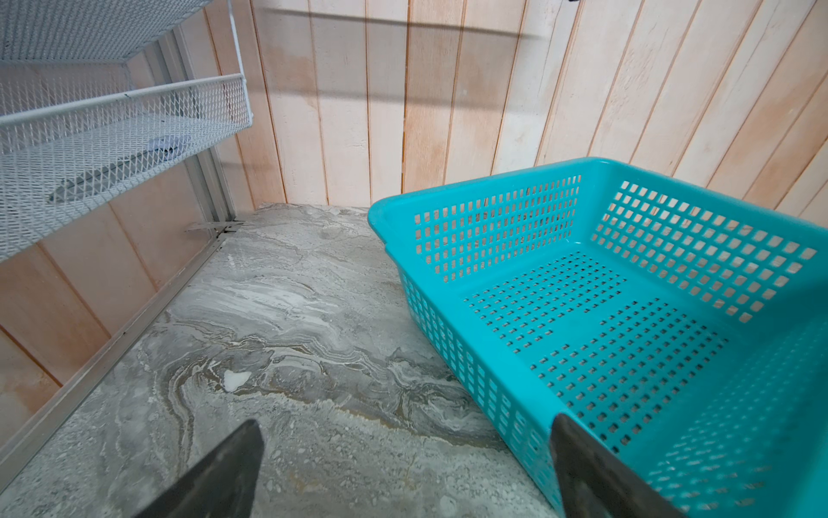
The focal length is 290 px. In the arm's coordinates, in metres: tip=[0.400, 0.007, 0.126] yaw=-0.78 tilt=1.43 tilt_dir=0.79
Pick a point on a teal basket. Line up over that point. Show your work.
Teal basket: pixel (610, 295)
Spot straight below the gripper: below the picture
Gap right in the picture ≈ 0.219 m
Gap up in the picture ≈ 0.180 m
Picture right, in the arm's axes = (cos(yaw), sin(yaw)) = (cos(-0.78), sin(-0.78)) = (0.711, -0.703)
Picture up, in the arm's axes = (-sin(yaw), cos(yaw)) = (0.703, 0.711)
Move = gap right * picture right + gap up * picture up = 0.219 * (0.711, -0.703) + 0.180 * (0.703, 0.711) = (0.282, -0.026) m
New position = tip + move = (0.400, 0.007) + (0.282, -0.026) = (0.682, -0.019) m
Distance to move = sqrt(0.282^2 + (-0.026)^2) = 0.283 m
Lined up before moving (within 0.02 m)? 0.283 >= 0.02, so no
